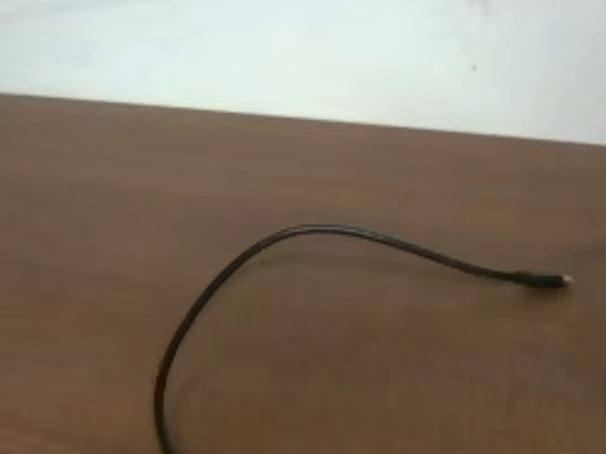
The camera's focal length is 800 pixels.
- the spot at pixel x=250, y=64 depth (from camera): 64.6 centimeters
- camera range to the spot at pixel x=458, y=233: 48.7 centimeters
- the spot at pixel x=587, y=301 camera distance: 42.3 centimeters
